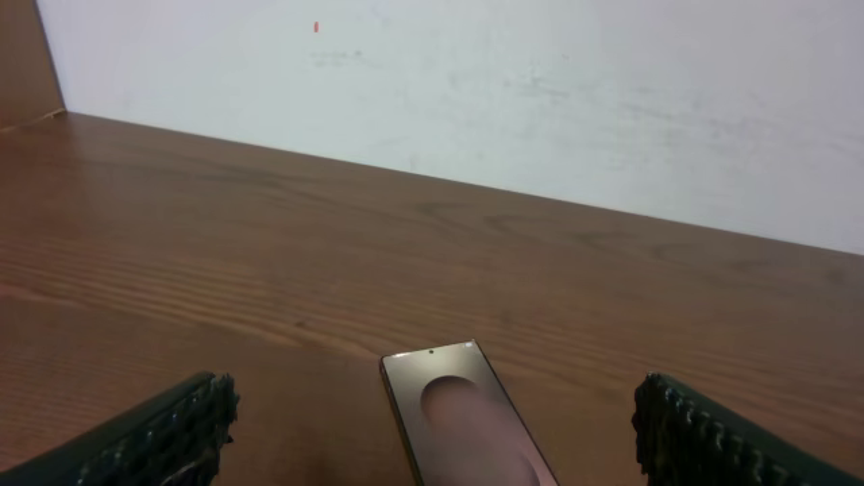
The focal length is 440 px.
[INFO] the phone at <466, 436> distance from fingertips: 7.9 in.
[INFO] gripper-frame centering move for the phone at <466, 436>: Right 0.8 in, down 6.2 in.
